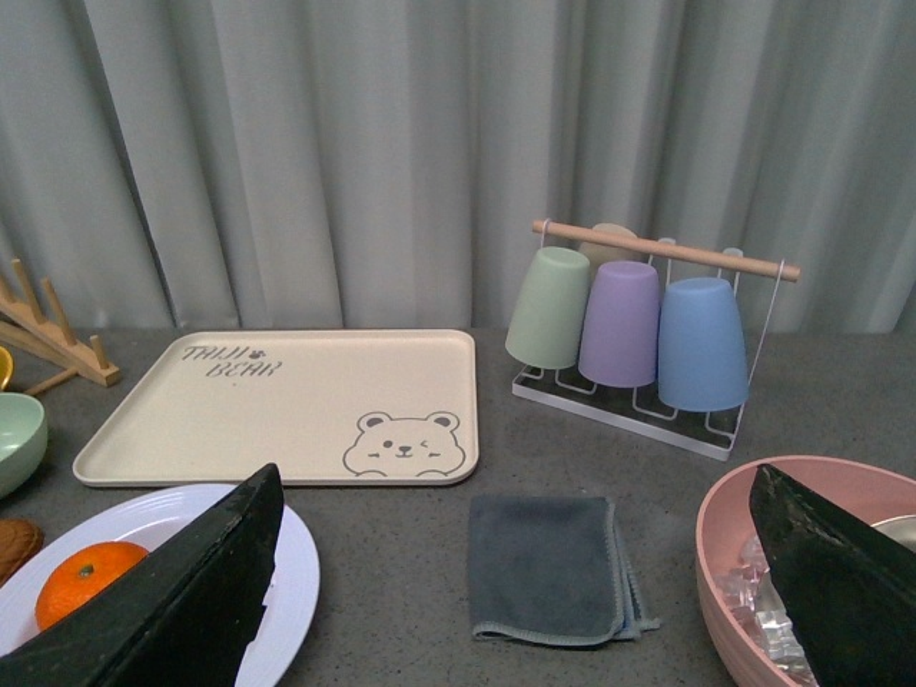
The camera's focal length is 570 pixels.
Since the plate @ (x=145, y=521) won't move, the grey cloth @ (x=551, y=580) must go to the left in the image to meet it.
Since the pink bowl @ (x=876, y=494) won't move, the plate @ (x=145, y=521) must go to the right in the image to meet it.
Since the plate @ (x=145, y=521) won't move, the cup rack @ (x=634, y=411) must go to the left in the image to meet it.
For the cup rack @ (x=634, y=411) versus the grey cloth @ (x=551, y=580) in the camera frame, the vertical direction is up.
Along the image's vertical axis, the plate @ (x=145, y=521) is displaced from the cup rack @ (x=634, y=411) in this direction: down.
the depth move for the cup rack @ (x=634, y=411) to reach the pink bowl @ (x=876, y=494), relative to the camera, is closer
